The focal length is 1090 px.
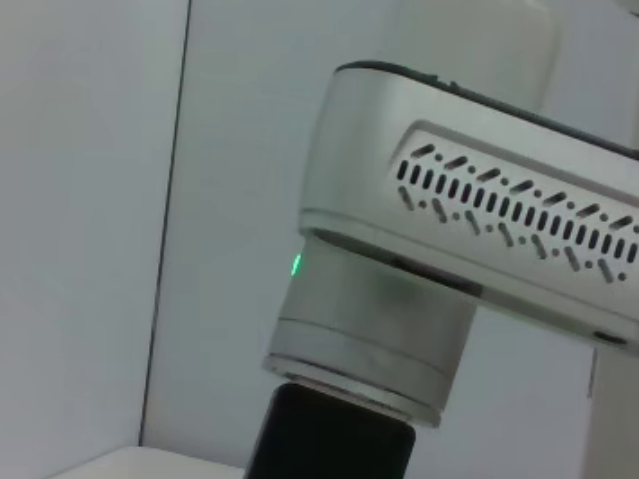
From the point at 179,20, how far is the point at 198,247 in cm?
20.5

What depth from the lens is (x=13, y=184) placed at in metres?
0.764

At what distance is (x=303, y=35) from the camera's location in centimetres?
97.3

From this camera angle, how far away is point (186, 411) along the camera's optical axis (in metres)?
1.002

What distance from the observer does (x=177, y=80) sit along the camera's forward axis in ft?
3.260

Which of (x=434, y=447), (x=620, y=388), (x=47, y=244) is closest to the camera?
(x=47, y=244)

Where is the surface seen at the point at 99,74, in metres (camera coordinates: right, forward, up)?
(-0.172, 0.860, 0.130)

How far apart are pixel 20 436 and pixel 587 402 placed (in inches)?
18.30

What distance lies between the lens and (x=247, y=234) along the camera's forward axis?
988 millimetres

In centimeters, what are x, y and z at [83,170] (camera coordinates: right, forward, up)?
(-18.4, 85.4, 5.4)

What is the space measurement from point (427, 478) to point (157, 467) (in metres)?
0.232

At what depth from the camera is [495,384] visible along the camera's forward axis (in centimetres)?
93.8

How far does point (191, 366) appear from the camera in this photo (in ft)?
3.285

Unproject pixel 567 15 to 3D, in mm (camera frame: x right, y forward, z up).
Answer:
(206, 917, 186)

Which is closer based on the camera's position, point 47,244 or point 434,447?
point 47,244

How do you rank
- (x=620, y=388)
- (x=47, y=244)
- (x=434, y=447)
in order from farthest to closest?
(x=620, y=388), (x=434, y=447), (x=47, y=244)

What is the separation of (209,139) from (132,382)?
0.231 meters

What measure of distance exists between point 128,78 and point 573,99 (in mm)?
370

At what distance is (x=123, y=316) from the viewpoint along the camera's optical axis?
0.951 meters

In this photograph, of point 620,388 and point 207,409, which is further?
point 620,388

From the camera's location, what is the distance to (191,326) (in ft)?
3.286

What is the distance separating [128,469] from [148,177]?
0.252 meters

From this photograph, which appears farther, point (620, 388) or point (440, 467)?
point (620, 388)
